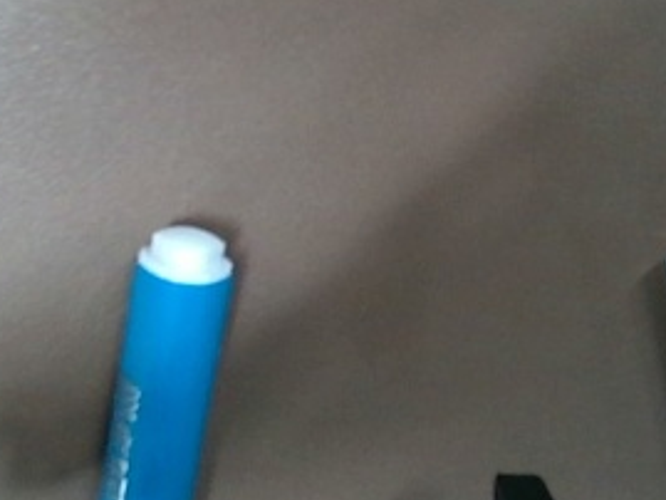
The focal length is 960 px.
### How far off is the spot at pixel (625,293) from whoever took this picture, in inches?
6.8 in

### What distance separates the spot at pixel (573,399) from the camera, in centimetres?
17.8 cm

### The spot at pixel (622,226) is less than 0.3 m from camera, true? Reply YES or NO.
YES

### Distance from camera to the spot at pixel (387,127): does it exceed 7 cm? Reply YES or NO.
YES

